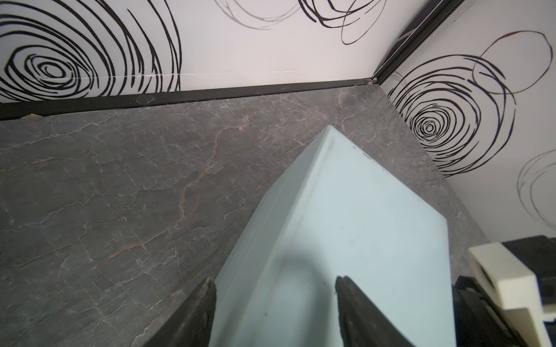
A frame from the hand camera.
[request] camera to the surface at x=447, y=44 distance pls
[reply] 51.3 centimetres
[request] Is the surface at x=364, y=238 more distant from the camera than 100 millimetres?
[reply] Yes
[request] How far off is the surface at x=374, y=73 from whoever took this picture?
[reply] 65.8 centimetres
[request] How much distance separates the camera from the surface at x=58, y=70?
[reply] 23.8 centimetres
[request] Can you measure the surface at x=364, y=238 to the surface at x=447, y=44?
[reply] 66.5 centimetres
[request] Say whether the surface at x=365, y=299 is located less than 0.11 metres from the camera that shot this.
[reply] Yes
